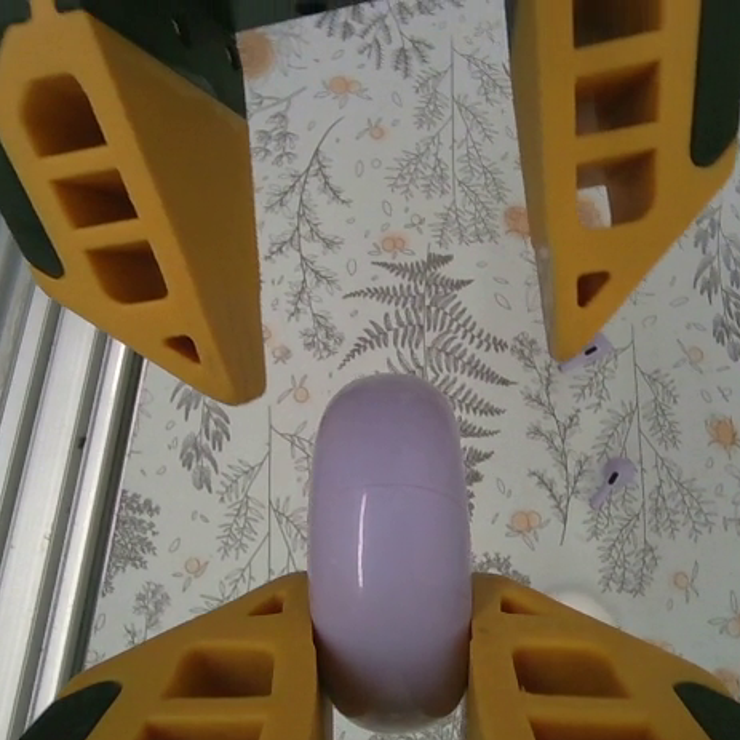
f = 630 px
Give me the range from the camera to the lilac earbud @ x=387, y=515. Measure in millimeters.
It's roughly 72 millimeters from the lens.
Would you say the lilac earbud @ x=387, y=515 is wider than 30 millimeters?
No
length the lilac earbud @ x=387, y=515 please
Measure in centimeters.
About 4.4 centimeters, I think.
